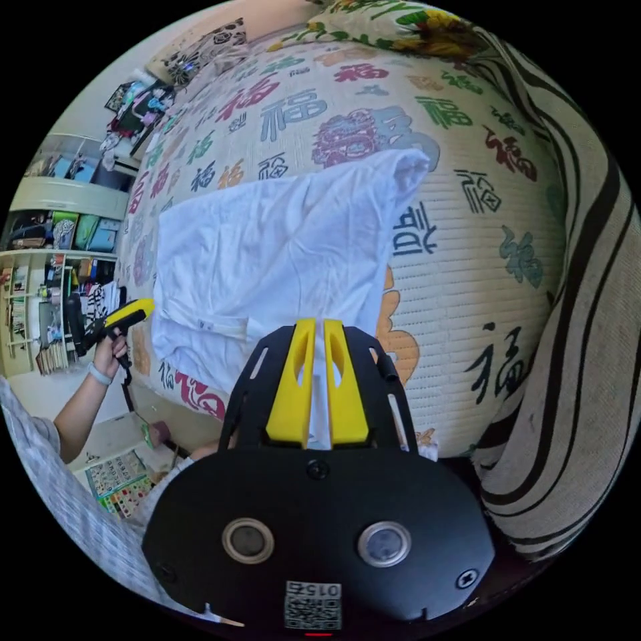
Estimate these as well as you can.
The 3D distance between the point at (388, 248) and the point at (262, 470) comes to 9.3 inches.
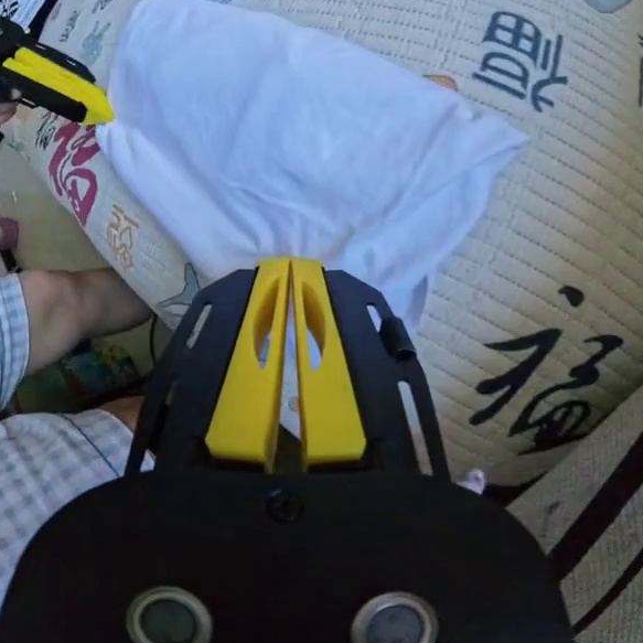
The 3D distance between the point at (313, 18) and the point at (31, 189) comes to 86.5 inches.
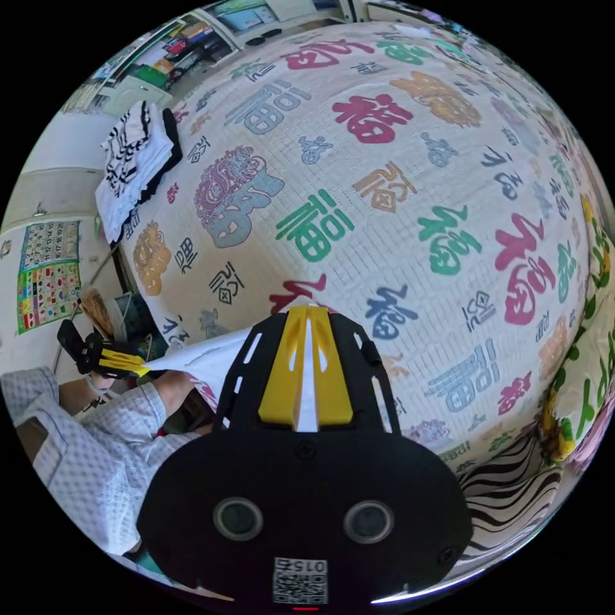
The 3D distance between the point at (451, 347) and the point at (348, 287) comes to 8.2 inches.
